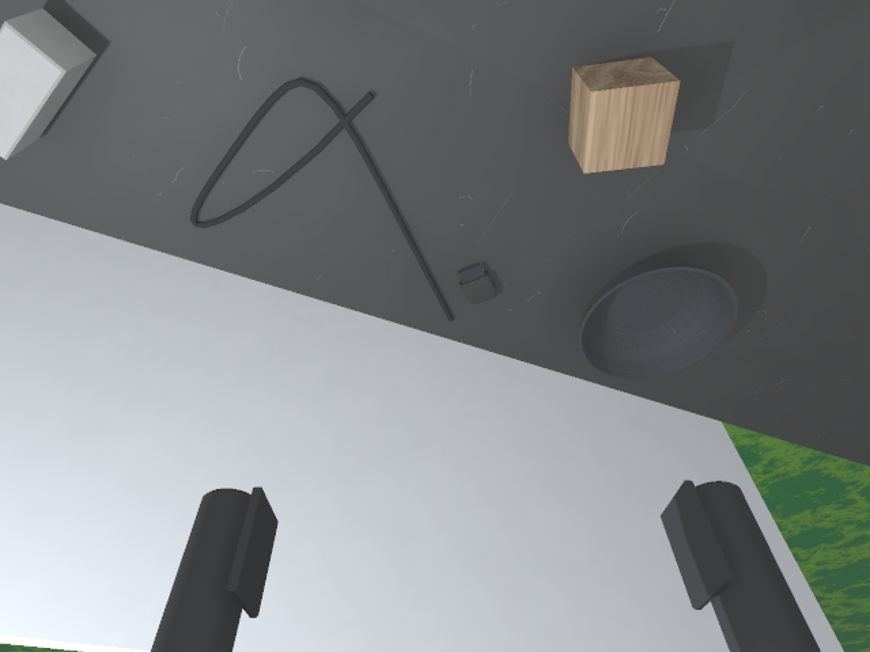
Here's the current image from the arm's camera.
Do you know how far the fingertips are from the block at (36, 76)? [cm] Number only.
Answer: 33.9
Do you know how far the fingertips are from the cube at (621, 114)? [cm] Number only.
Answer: 25.5
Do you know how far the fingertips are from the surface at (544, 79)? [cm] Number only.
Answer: 29.1
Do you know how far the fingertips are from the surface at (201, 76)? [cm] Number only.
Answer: 32.3
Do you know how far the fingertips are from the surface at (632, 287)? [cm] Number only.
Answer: 35.7
